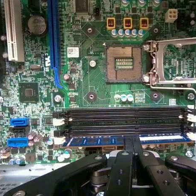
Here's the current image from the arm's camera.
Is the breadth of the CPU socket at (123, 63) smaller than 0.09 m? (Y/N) Y.
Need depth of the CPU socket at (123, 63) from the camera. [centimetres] 19.2 cm.
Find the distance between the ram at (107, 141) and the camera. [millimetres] 181 mm.
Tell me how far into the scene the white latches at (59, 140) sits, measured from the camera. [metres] 0.181 m.
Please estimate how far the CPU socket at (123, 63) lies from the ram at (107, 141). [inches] 3.5 in.
